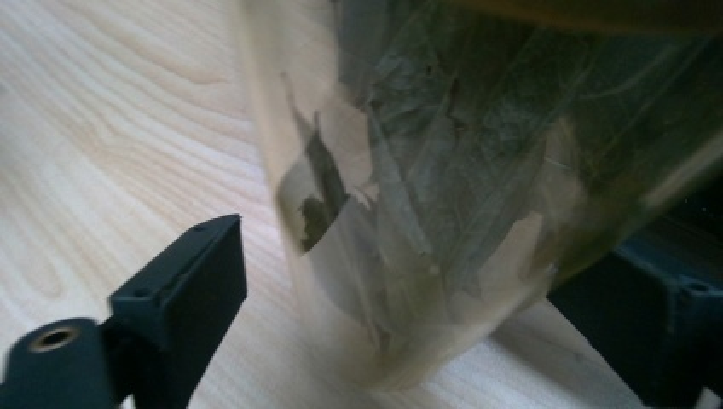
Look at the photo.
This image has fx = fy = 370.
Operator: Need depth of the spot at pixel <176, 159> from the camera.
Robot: Approximately 18.9 cm.
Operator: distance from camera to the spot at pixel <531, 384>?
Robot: Close to 14.2 cm.
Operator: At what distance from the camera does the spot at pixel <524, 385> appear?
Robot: The spot at pixel <524, 385> sits about 14.1 cm away.
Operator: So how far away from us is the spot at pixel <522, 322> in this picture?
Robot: Roughly 15.5 cm from the viewpoint.
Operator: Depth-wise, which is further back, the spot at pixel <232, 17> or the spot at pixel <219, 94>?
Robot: The spot at pixel <232, 17> is the farther one.
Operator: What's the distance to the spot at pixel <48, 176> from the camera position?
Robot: Close to 17.9 cm.
